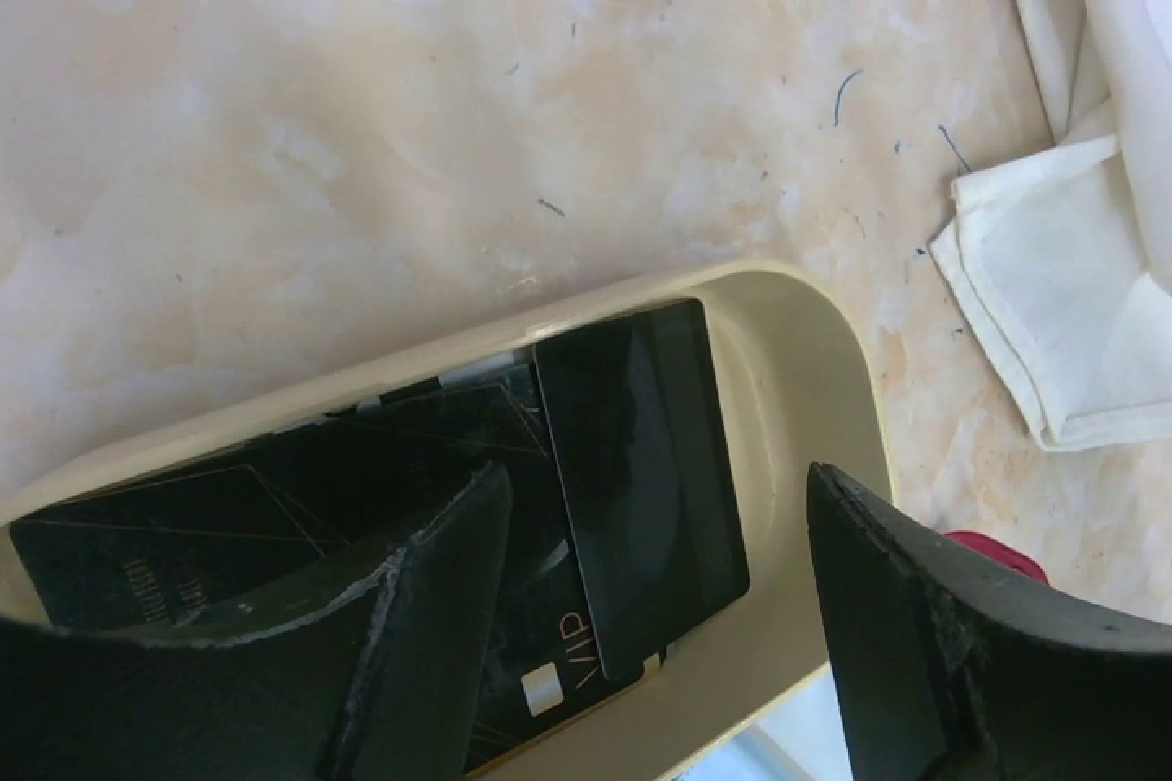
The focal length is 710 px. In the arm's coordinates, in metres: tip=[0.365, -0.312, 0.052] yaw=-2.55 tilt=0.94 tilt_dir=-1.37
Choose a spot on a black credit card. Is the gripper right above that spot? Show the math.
Black credit card: at (627, 375)
Going straight down, the gripper lands at: (611, 468)
Offset right in the picture: about 0.003 m
Offset up in the picture: about 0.023 m
Picture right, in the arm's axes = (cos(yaw), sin(yaw)) = (cos(-2.55), sin(-2.55)) = (-0.830, -0.558)
Picture up, in the arm's axes = (-sin(yaw), cos(yaw)) = (0.558, -0.830)
Move = offset right * picture right + offset up * picture up = 0.003 * (-0.830, -0.558) + 0.023 * (0.558, -0.830) = (0.010, -0.021) m
Target = tip + move = (0.365, -0.312) + (0.010, -0.021) = (0.375, -0.333) m
Length of the move = sqrt(0.010^2 + (-0.021)^2) = 0.023 m
Lined up (within 0.02 m)? 0.023 >= 0.02, so no
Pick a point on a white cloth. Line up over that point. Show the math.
White cloth: at (1088, 244)
Going straight down, the gripper lands at: (611, 468)
Offset right in the picture: about 0.201 m
Offset up in the picture: about 0.073 m
Picture right, in the arm's axes = (cos(yaw), sin(yaw)) = (cos(-2.55), sin(-2.55)) = (-0.830, -0.558)
Picture up, in the arm's axes = (-sin(yaw), cos(yaw)) = (0.558, -0.830)
Move = offset right * picture right + offset up * picture up = 0.201 * (-0.830, -0.558) + 0.073 * (0.558, -0.830) = (-0.126, -0.173) m
Target = tip + move = (0.365, -0.312) + (-0.126, -0.173) = (0.239, -0.485) m
Length of the move = sqrt((-0.126)^2 + (-0.173)^2) = 0.214 m
Lined up before the move (within 0.02 m)? 0.214 >= 0.02, so no
